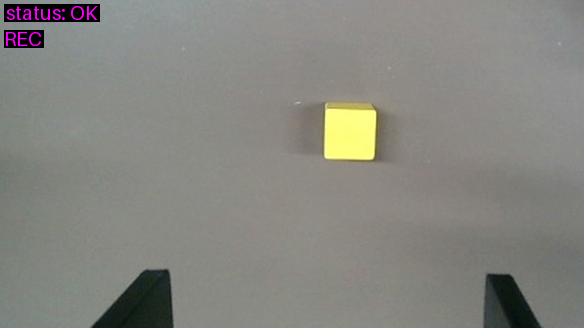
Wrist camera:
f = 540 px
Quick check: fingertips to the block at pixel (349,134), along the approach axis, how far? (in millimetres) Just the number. 358
